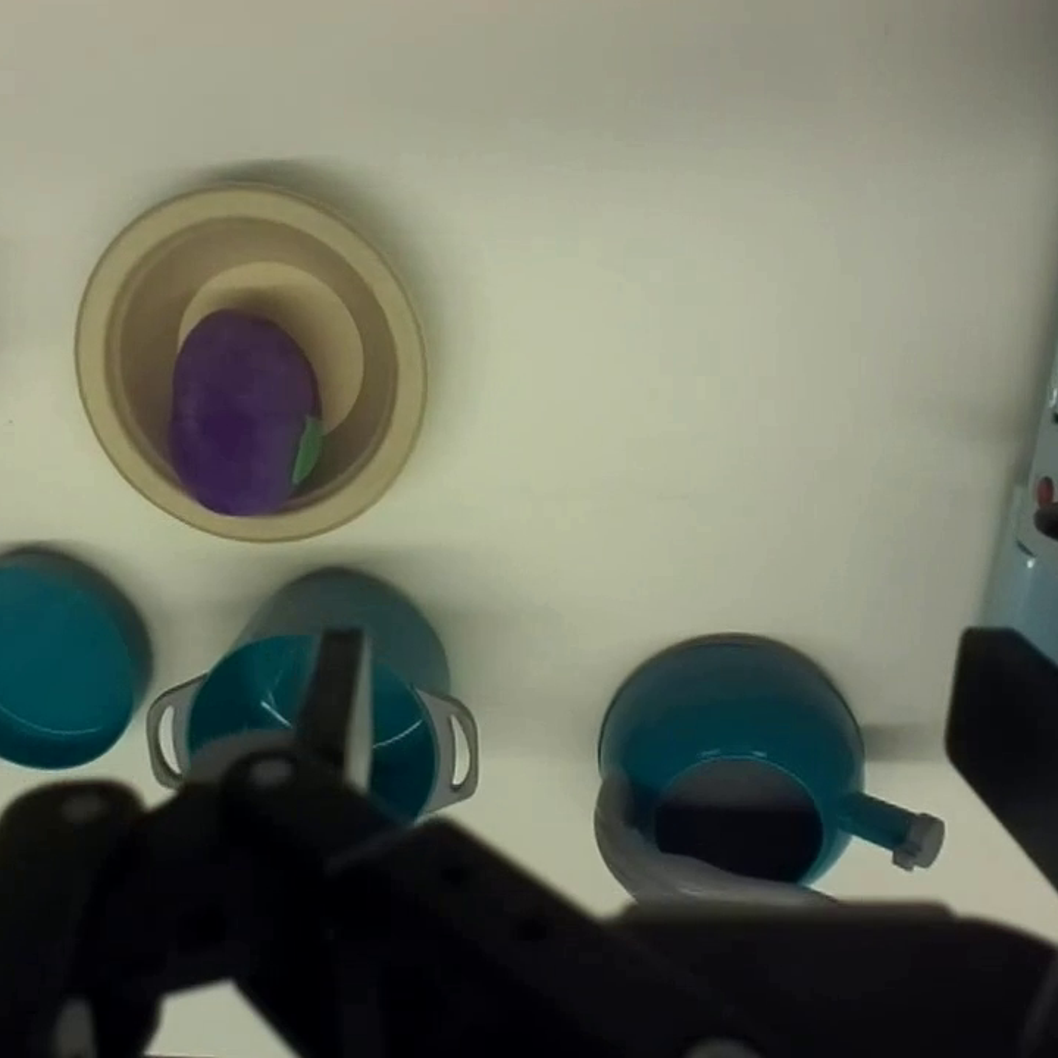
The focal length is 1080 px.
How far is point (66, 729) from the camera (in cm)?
57.4
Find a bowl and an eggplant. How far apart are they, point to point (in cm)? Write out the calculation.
Bowl: pixel (391, 366), depth ≈ 47.2 cm
Eggplant: pixel (243, 410), depth ≈ 44.5 cm
Offset in the image plane ≈ 6.4 cm
Depth offset = 47.2 − 44.5 = 2.7 cm
Straight-line distance = √(offset in the image plane² + depth offset²) = √(6.4² + 2.7²) = 6.9 cm
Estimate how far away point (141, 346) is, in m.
0.49
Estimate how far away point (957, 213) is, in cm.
44.8
